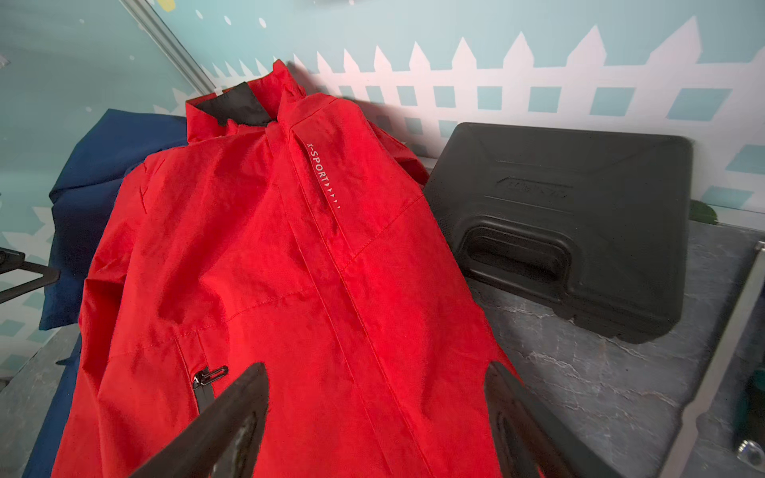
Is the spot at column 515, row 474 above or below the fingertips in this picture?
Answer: below
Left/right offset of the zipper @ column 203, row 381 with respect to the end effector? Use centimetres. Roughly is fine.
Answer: left by 17
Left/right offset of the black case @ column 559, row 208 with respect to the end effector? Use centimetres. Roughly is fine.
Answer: right by 18
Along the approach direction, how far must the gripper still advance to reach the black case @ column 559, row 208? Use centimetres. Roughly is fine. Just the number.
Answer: 18
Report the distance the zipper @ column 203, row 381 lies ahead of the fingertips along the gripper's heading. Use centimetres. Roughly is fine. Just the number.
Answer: 11
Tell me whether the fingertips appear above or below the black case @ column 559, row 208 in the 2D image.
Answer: below
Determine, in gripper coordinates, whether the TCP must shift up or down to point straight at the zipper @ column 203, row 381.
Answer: down
